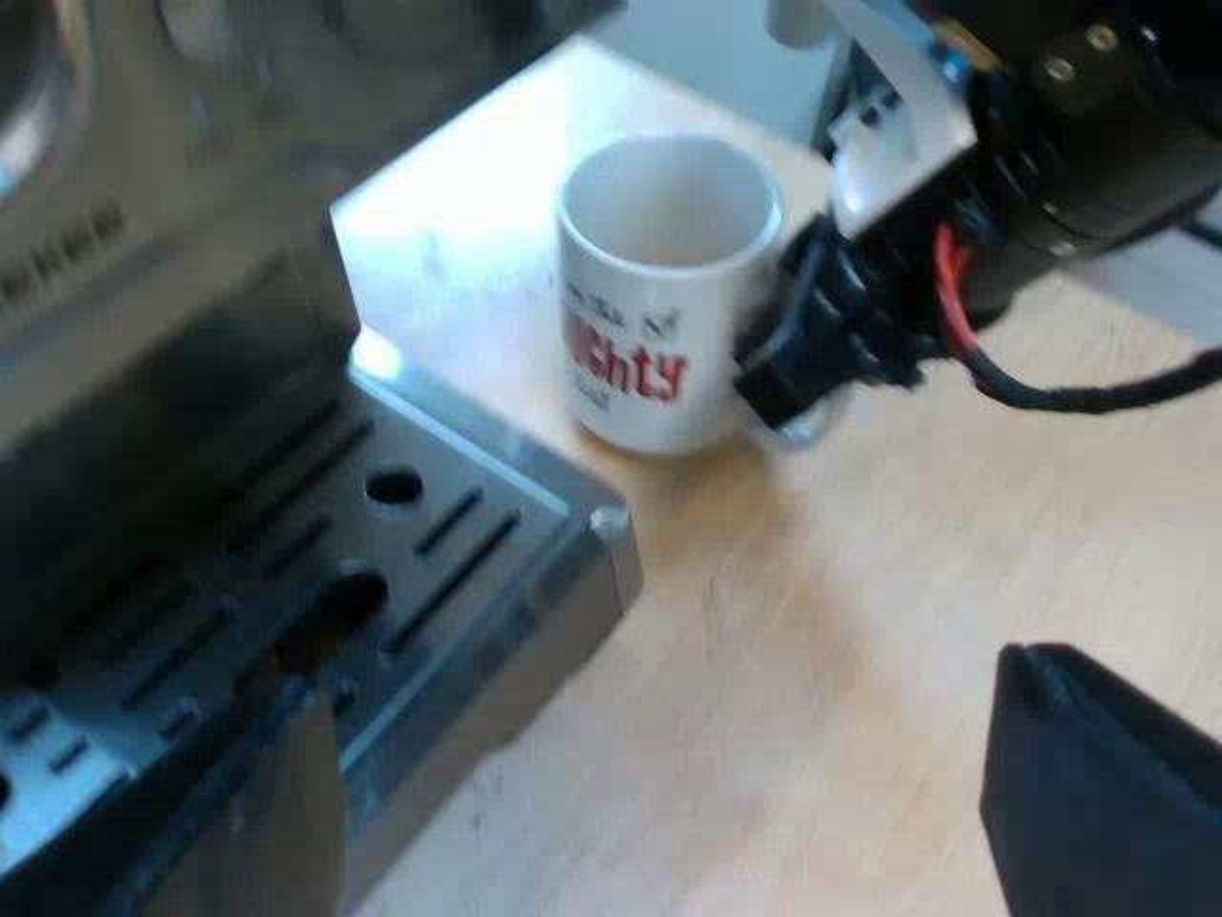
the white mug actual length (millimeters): 123
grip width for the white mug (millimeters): 74
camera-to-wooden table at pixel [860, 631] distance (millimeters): 437
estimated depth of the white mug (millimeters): 384
